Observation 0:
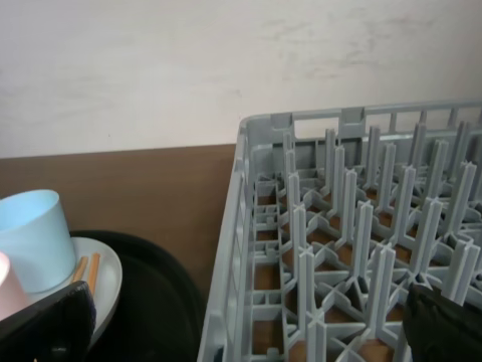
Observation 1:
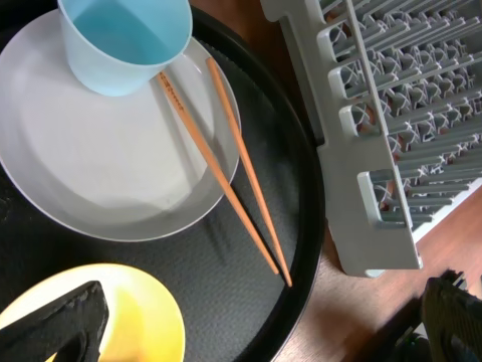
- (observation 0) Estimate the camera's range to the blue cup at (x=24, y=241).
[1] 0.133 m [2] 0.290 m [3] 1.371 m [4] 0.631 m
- [2] 0.290 m
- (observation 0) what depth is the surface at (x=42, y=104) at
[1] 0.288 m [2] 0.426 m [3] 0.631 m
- [3] 0.631 m
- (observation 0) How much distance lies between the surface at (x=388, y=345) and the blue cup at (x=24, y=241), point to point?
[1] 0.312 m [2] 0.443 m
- [1] 0.312 m
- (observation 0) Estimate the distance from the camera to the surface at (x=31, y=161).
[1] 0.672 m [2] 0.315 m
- [1] 0.672 m
